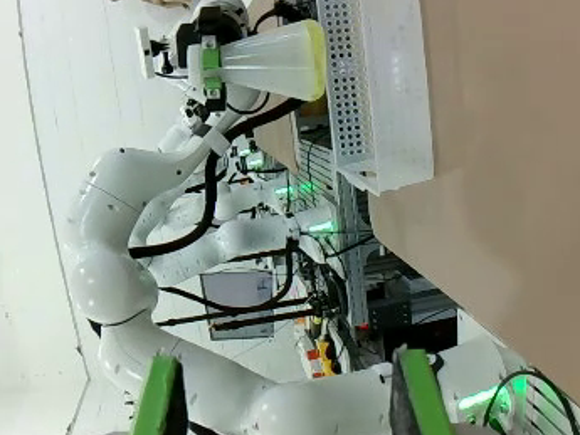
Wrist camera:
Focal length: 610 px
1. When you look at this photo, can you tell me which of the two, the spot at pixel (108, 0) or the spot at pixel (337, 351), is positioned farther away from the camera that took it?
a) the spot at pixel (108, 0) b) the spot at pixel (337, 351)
a)
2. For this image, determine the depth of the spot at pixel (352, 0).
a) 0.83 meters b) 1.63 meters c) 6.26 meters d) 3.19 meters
a)
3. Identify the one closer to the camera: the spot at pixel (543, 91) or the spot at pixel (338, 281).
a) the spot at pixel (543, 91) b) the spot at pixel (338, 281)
a)
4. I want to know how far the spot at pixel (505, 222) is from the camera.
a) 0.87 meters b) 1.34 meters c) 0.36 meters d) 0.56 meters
d)
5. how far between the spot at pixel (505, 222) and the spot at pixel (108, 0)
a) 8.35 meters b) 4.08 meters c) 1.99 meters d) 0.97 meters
b)
